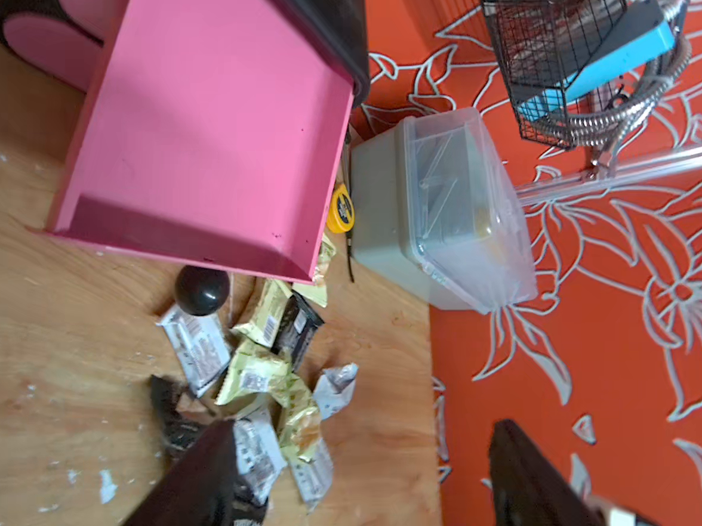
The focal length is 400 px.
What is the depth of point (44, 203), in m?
0.256
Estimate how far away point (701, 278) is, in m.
0.682
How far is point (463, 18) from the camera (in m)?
0.536
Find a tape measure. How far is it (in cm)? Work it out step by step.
Position in the image: (341, 216)
Edges: (338, 233), (346, 188)
Span in the image = √((346 - 338)² + (233 - 188)²) = 46 px
True span ≈ 6.5 cm
Depth = focal length · true span / span in the image = 400 · 6.5 / 46 = 56.5 cm
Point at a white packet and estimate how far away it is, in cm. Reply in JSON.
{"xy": [202, 350], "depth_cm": 31.9}
